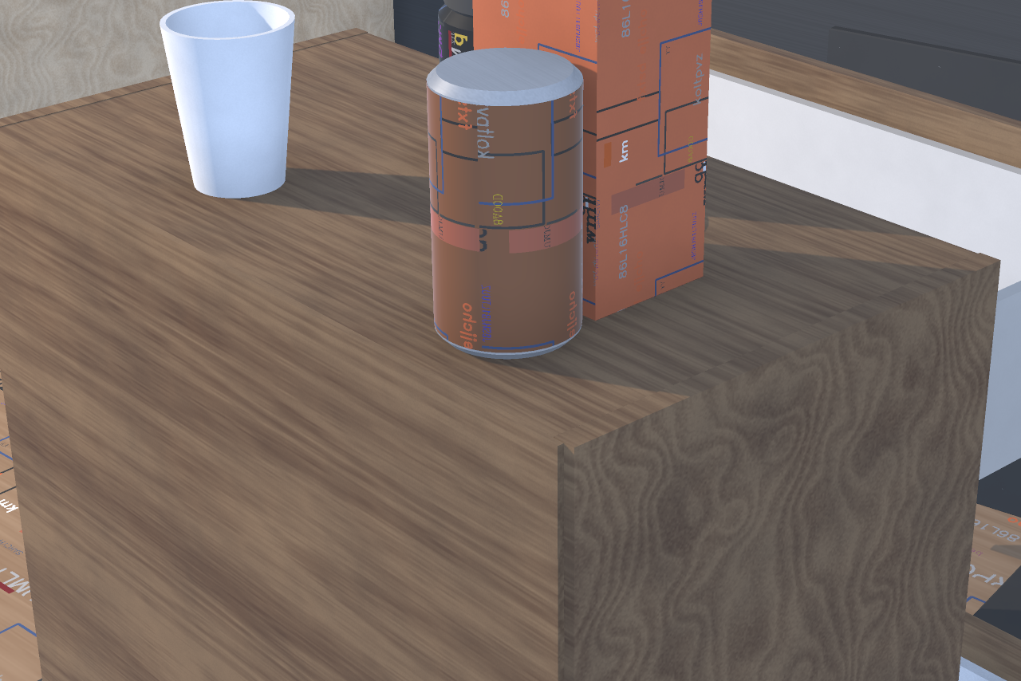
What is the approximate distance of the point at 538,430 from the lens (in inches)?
32.56

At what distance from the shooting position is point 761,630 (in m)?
0.942

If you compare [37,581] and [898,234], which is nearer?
[898,234]

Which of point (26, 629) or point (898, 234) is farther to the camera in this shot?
point (26, 629)

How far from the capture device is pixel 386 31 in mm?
2516

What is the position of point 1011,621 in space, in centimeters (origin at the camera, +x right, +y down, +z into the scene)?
(35.6, 20.0, 145.1)

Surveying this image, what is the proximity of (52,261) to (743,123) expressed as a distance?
0.470 m

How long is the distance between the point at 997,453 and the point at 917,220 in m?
0.222

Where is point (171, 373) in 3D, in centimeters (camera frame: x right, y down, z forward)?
(-17.5, 1.7, 105.2)

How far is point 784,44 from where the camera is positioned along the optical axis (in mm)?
2116

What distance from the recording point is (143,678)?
1194mm

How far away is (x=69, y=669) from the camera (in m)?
1.278

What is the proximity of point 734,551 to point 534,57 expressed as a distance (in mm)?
235

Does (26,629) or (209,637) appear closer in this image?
(209,637)

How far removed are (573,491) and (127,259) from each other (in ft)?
1.104

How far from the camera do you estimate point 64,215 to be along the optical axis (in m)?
1.093

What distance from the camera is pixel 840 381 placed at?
0.919m
